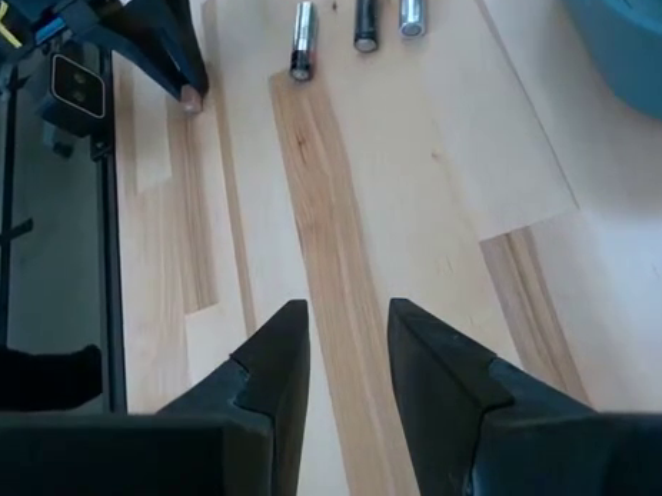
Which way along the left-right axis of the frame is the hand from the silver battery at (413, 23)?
left
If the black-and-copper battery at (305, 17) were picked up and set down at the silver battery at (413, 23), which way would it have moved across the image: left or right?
right
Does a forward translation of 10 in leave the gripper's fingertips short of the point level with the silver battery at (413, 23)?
no
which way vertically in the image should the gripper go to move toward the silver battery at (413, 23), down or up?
up
